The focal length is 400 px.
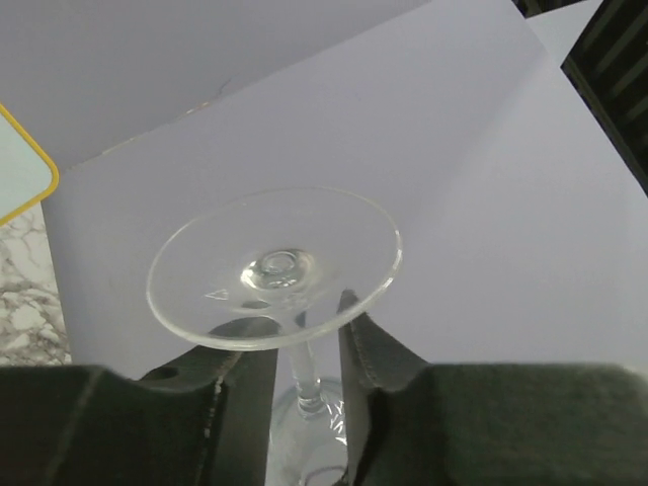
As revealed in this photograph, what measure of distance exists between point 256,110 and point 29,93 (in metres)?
0.351

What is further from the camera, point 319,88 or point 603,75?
point 603,75

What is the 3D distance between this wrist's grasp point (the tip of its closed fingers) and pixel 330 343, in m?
0.502

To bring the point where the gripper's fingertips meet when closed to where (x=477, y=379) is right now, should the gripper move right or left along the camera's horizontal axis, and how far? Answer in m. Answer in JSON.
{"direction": "right", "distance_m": 0.020}

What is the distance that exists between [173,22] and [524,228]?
605mm

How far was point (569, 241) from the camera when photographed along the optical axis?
58.2cm

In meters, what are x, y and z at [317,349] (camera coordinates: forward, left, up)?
(0.635, 0.016, -0.163)

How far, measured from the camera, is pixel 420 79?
0.676m

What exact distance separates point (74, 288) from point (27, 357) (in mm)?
162

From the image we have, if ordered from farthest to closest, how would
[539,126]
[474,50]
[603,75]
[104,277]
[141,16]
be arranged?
[603,75], [104,277], [474,50], [539,126], [141,16]

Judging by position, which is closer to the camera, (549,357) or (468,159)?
(549,357)

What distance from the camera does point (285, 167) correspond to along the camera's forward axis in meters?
0.700

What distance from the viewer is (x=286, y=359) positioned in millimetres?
639

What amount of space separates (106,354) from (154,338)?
9.2cm

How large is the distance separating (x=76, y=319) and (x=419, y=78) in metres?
0.733

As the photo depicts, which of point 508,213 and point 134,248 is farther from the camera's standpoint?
point 134,248

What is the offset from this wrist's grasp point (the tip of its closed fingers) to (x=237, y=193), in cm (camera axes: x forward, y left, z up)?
(56.1, 15.4, 11.6)

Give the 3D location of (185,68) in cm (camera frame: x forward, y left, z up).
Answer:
(66.2, 23.8, 30.2)

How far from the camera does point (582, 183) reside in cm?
59.1

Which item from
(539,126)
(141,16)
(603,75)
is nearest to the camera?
(141,16)

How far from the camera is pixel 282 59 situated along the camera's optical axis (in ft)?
2.374

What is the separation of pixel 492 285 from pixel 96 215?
72.1 centimetres

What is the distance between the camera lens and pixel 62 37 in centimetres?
53.8

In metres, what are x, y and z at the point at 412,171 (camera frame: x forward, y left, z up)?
(0.647, -0.139, 0.125)

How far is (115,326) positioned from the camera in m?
0.700

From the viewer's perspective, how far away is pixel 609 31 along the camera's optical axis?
79.95 inches

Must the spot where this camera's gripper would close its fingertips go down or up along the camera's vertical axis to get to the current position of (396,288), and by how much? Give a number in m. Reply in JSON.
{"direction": "down", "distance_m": 0.044}
